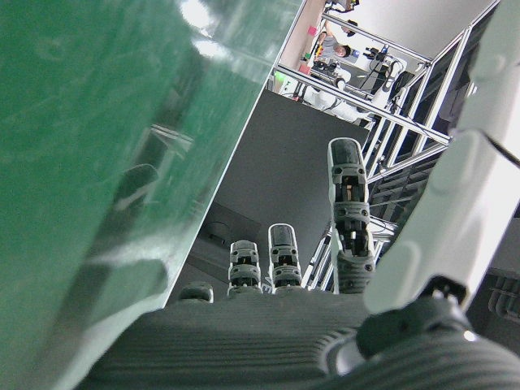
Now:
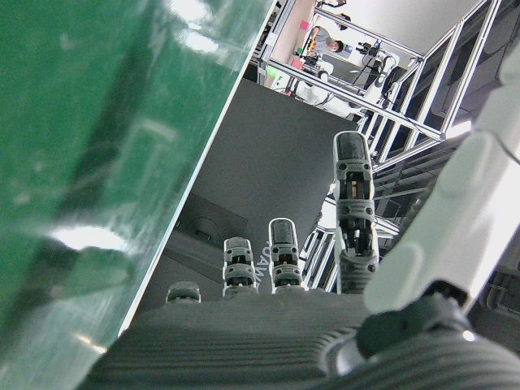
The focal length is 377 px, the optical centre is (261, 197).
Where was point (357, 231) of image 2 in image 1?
moved
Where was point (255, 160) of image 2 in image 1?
[268, 166]
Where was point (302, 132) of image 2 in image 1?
[314, 139]
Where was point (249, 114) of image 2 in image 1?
[262, 121]
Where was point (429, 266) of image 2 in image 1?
moved
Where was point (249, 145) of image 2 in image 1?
[261, 151]
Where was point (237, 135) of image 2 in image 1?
[250, 141]
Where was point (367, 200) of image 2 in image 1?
moved
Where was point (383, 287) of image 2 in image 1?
on the gripper
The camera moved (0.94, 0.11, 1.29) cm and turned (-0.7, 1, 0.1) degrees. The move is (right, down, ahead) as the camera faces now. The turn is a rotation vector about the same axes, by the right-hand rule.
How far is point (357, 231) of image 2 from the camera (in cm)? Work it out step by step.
In image 1: it moved, so can't triangulate
Estimated depth ≈ 17.2 cm
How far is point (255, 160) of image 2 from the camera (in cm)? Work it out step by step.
In image 1: (268, 166)
Lens distortion: small
Corrected for the turn = (268, 166) rotated by (0.7, -1, -0.1) degrees = (261, 161)
Shift in x = 261 − 255 = 6 px, too small to triangulate
Estimated depth ≈ 59.9 cm
